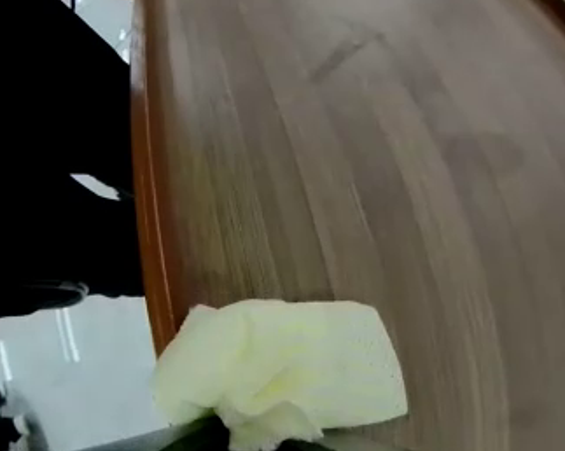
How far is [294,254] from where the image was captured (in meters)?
0.11

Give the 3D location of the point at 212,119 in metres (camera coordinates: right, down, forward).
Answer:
(-0.036, -0.058, 0.141)

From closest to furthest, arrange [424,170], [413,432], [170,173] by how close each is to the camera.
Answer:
[413,432], [424,170], [170,173]

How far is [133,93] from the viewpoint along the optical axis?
0.14 metres

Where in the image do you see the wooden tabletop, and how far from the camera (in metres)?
(429,109), 0.120 metres

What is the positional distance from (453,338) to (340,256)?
0.06 metres

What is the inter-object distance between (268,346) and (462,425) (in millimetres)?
88

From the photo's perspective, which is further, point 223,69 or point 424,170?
point 223,69

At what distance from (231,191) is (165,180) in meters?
0.04

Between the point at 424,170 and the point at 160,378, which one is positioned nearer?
the point at 160,378

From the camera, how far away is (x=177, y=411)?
0.08 m

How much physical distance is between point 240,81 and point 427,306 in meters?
0.15

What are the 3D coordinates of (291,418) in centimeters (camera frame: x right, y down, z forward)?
(0.5, 6.6, 7.6)

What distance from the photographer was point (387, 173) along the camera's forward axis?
11.4cm

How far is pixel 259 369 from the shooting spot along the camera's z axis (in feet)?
0.29

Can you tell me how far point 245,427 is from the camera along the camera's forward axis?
75 mm

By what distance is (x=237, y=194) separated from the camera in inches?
4.89

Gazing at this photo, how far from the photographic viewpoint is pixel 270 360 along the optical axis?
0.293 feet
